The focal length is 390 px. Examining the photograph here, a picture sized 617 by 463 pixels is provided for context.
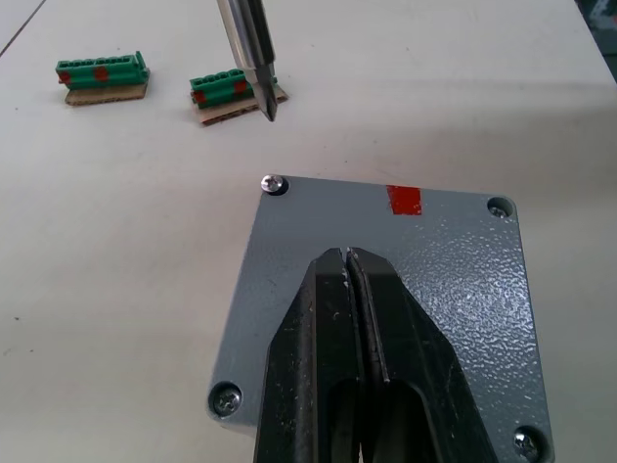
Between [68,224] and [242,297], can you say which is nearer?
[242,297]

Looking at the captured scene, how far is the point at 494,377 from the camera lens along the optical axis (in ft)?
0.28

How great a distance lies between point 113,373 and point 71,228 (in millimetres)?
72

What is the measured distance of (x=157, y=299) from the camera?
0.499 ft

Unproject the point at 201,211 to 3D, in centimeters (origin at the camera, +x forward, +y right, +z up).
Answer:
(17.5, -4.9, 0.9)

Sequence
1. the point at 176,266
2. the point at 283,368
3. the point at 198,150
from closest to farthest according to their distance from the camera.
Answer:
the point at 283,368
the point at 176,266
the point at 198,150

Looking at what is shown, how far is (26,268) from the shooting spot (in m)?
0.16

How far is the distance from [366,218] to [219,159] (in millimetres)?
109

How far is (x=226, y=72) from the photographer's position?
0.20 meters

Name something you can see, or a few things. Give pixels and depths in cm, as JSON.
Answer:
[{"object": "lid", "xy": [445, 275], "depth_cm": 10.0}, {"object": "screw there", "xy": [274, 182], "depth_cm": 11.4}]

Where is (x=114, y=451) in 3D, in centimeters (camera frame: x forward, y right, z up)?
(12.3, -6.3, -7.1)

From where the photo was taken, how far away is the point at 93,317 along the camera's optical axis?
5.84 inches

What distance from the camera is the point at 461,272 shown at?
3.97 inches

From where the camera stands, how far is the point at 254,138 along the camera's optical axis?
0.20 m

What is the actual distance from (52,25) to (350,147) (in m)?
0.23

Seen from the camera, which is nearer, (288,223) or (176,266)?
(288,223)

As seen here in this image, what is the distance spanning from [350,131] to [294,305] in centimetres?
14.1

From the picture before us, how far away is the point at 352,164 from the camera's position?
19.0cm
